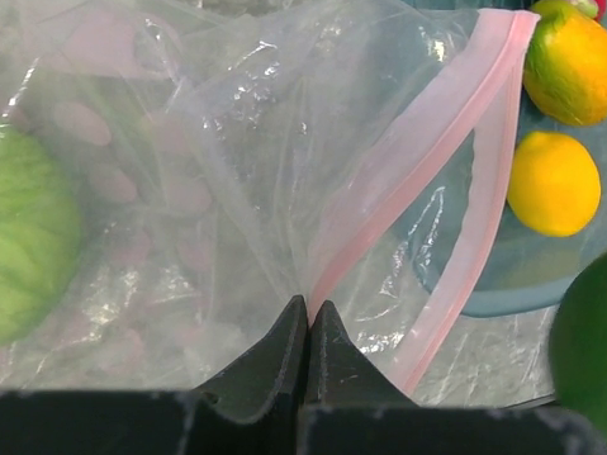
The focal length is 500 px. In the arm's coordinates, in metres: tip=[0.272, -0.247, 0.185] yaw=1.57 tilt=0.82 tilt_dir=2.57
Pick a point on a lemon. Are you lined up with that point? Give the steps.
Lemon: at (555, 186)
Going straight down, the gripper lands at: (179, 221)
Offset right in the image ≈ 0.256 m
Offset up in the image ≈ 0.017 m
Image right, in the arm's axes = (cos(yaw), sin(yaw)) = (cos(1.57), sin(1.57)) = (0.001, 1.000)
Image up, in the arm's axes = (-sin(yaw), cos(yaw)) = (-1.000, 0.001)
Move = offset right * image right + offset up * image up = 0.256 * (0.001, 1.000) + 0.017 * (-1.000, 0.001) = (-0.017, 0.256) m
Target = tip + move = (0.272, -0.247) + (-0.017, 0.256) = (0.255, 0.009) m
Length of the move = sqrt((-0.017)^2 + 0.256^2) = 0.257 m
Lined up (within 0.02 m)? 0.257 >= 0.02, so no
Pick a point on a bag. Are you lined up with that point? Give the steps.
Bag: at (245, 157)
Going straight down, the gripper lands at: (179, 221)
Offset right in the image ≈ 0.042 m
Offset up in the image ≈ 0.038 m
Image right, in the arm's axes = (cos(yaw), sin(yaw)) = (cos(1.57), sin(1.57)) = (0.001, 1.000)
Image up, in the arm's axes = (-sin(yaw), cos(yaw)) = (-1.000, 0.001)
Move = offset right * image right + offset up * image up = 0.042 * (0.001, 1.000) + 0.038 * (-1.000, 0.001) = (-0.038, 0.042) m
Target = tip + move = (0.272, -0.247) + (-0.038, 0.042) = (0.234, -0.205) m
Length of the move = sqrt((-0.038)^2 + 0.042^2) = 0.057 m
Lined up (within 0.02 m)? 0.057 >= 0.02, so no
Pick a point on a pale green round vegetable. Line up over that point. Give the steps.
Pale green round vegetable: at (5, 218)
Going straight down, the gripper lands at: (179, 221)
Offset right in the image ≈ -0.086 m
Offset up in the image ≈ 0.015 m
Image right, in the arm's axes = (cos(yaw), sin(yaw)) = (cos(1.57), sin(1.57)) = (0.001, 1.000)
Image up, in the arm's axes = (-sin(yaw), cos(yaw)) = (-1.000, 0.001)
Move = offset right * image right + offset up * image up = -0.086 * (0.001, 1.000) + 0.015 * (-1.000, 0.001) = (-0.015, -0.086) m
Target = tip + move = (0.272, -0.247) + (-0.015, -0.086) = (0.257, -0.333) m
Length of the move = sqrt((-0.015)^2 + (-0.086)^2) = 0.087 m
Lined up before the move (within 0.02 m)? 0.087 >= 0.02, so no
